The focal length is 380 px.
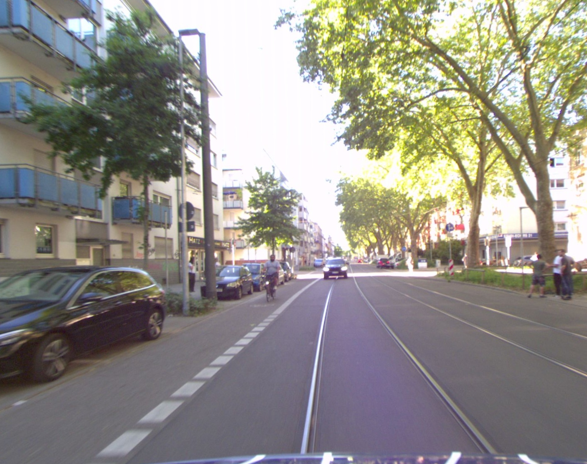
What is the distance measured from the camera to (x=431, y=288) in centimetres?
1847

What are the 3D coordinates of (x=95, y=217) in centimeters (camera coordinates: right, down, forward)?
(-798, -49, 1649)

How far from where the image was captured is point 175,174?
494 inches

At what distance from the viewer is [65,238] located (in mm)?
16651

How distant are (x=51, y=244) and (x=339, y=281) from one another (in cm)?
1693

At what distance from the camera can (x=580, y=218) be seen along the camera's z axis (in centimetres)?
3139

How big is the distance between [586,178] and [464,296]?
2503 centimetres

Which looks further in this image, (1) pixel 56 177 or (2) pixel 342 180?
(2) pixel 342 180

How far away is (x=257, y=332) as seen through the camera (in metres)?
9.26

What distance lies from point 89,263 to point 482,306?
16.6 metres

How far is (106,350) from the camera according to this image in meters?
6.98

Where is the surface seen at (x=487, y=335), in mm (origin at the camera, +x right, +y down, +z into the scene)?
(4037, 2128, 7359)

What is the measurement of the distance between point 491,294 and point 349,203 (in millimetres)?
41787

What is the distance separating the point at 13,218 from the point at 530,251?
51.0 metres

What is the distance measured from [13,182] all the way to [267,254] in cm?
4211

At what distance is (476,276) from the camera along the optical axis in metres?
21.6

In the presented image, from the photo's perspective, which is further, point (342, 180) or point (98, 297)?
point (342, 180)

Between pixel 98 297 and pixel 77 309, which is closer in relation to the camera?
pixel 77 309

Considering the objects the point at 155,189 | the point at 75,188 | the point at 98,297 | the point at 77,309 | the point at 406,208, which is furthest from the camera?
the point at 406,208

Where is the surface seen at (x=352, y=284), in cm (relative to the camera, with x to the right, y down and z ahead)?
(377, 328, 2305)

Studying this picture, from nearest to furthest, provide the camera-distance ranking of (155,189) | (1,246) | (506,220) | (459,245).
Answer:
(1,246) → (155,189) → (506,220) → (459,245)

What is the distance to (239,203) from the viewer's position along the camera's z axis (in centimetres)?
5407

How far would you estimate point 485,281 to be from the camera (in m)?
20.4
